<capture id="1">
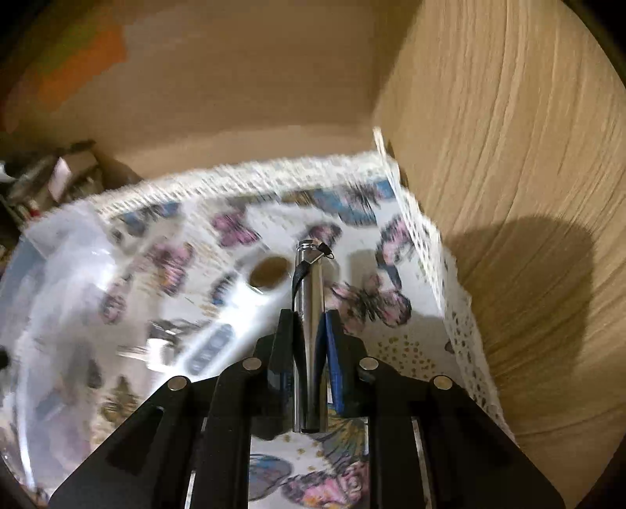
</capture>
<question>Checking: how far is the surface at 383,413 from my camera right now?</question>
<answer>roughly 0.054 m</answer>
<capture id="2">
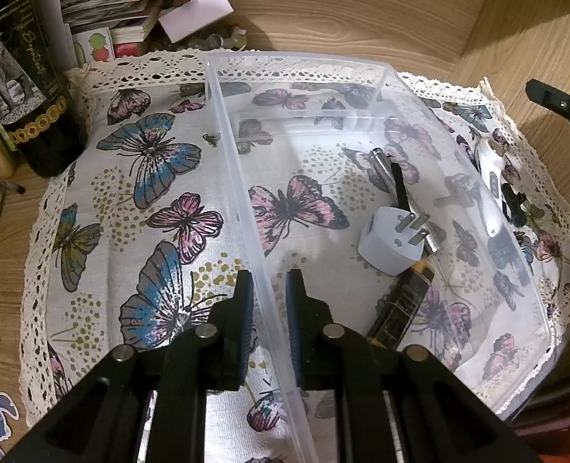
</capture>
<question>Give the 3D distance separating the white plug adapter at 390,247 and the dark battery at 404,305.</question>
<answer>roughly 0.039 m</answer>
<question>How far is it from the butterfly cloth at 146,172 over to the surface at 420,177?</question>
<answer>roughly 0.242 m</answer>
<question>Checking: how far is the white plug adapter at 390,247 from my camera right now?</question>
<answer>roughly 0.158 m</answer>
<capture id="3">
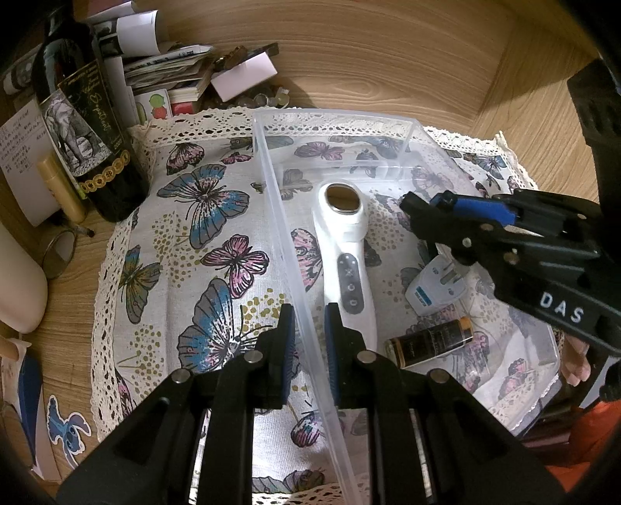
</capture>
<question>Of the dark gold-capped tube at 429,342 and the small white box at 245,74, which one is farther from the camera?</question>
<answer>the small white box</answer>
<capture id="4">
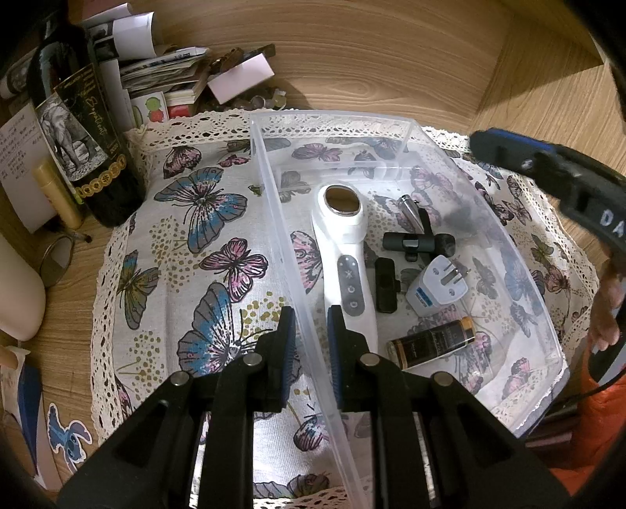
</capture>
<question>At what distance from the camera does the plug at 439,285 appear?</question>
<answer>roughly 0.151 m</answer>
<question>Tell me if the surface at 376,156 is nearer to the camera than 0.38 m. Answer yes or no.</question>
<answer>yes</answer>
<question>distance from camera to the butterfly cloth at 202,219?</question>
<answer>roughly 0.191 m</answer>
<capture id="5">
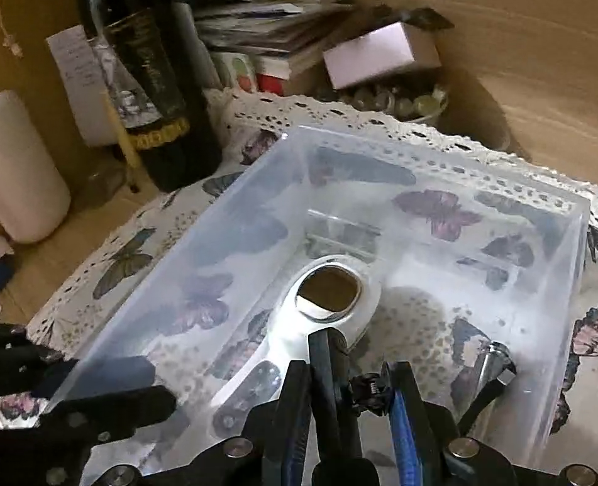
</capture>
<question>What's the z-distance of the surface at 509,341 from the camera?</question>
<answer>roughly 0.176 m</answer>
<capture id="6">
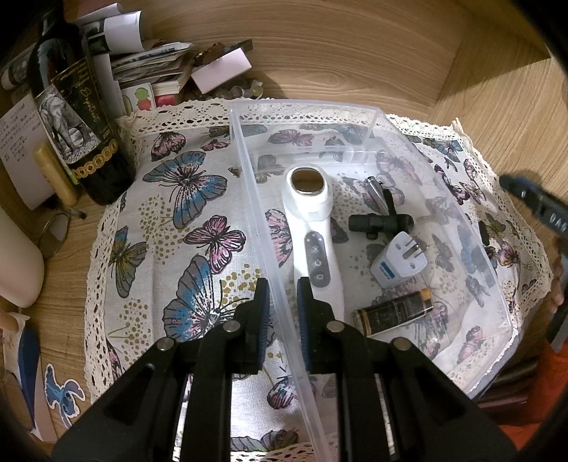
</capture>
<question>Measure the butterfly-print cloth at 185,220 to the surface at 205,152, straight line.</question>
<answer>roughly 0.091 m</answer>
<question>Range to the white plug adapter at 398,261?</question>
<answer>roughly 0.149 m</answer>
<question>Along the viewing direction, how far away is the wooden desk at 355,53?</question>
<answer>roughly 0.266 m</answer>
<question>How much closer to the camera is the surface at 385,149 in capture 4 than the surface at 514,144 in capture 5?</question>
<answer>0.080 m</answer>
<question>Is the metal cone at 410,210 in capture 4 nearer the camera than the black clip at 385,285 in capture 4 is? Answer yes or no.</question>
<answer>no</answer>
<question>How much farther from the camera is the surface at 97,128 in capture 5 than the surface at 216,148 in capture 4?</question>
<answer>0.158 m</answer>
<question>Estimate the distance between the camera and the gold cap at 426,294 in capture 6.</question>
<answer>roughly 0.152 m</answer>
